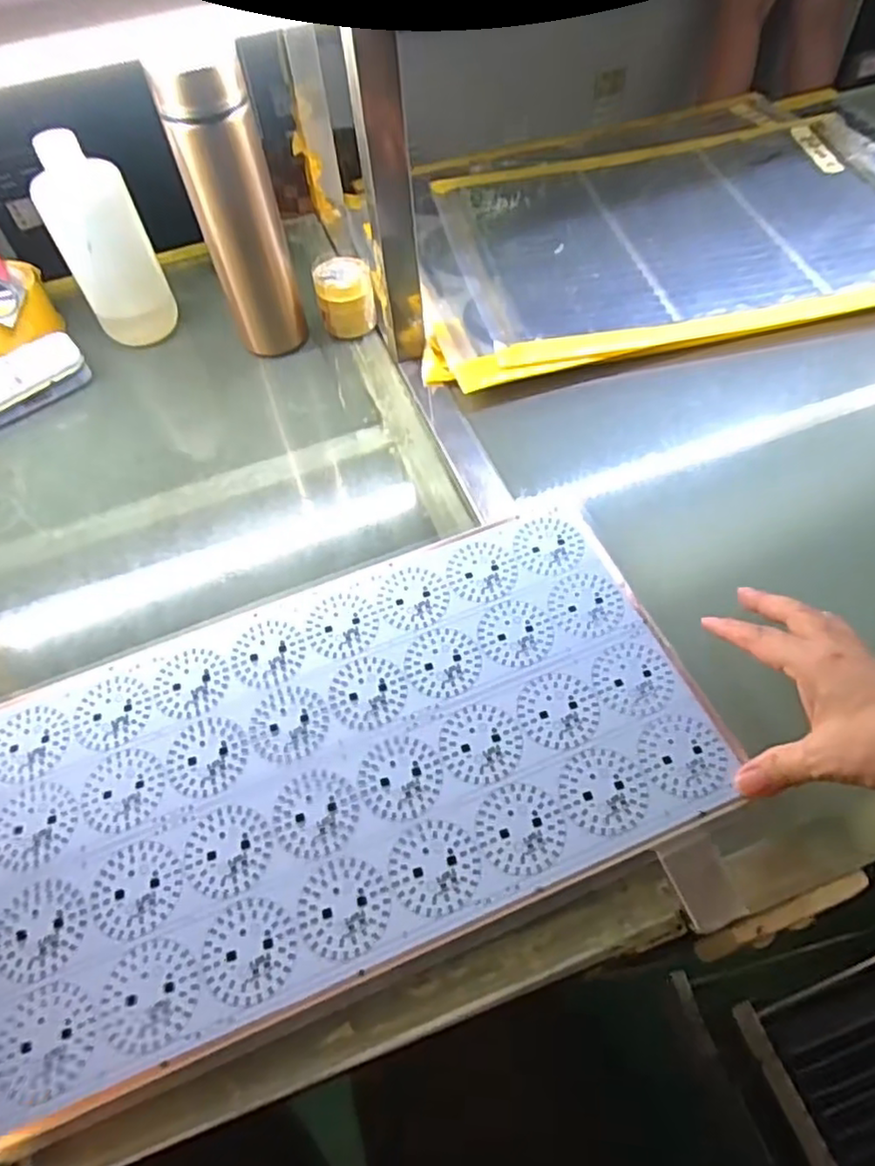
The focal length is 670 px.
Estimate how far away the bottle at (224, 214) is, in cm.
55.0
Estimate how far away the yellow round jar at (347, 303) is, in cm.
63.0
